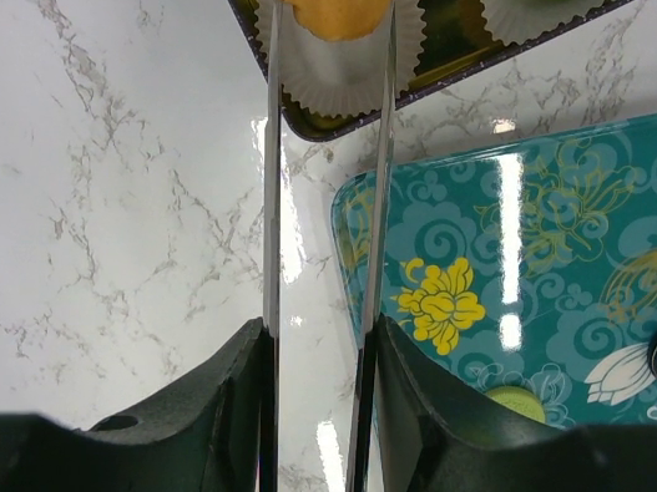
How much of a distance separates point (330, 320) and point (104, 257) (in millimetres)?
142

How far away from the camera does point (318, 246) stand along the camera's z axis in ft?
0.92

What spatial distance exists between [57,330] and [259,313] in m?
0.14

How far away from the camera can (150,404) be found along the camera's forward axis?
83mm

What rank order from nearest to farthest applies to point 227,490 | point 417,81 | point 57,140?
point 227,490
point 417,81
point 57,140

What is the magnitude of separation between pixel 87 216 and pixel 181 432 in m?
0.26

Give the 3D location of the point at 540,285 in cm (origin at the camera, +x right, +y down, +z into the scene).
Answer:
(11.9, 2.3, 27.5)

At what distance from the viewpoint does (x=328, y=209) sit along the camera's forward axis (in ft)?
0.90

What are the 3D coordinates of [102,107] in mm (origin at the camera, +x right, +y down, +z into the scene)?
(-121, -74, 264)

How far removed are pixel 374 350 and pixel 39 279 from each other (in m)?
0.26

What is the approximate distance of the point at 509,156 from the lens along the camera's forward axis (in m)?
0.25

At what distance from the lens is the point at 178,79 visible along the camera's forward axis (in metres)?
0.26

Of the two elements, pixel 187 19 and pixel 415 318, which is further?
pixel 415 318

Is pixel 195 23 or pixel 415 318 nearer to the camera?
pixel 195 23

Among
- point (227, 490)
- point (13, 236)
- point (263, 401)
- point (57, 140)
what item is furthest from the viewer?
point (13, 236)

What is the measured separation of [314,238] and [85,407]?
204 mm

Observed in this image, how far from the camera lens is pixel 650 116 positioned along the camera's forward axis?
238 mm

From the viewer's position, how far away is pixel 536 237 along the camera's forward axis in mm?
266

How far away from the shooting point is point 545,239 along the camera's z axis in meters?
0.27

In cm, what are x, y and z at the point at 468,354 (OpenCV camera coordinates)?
(8.4, 6.5, 29.2)

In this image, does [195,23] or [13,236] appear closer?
[195,23]

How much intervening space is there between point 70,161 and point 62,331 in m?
0.11

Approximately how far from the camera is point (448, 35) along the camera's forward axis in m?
0.22
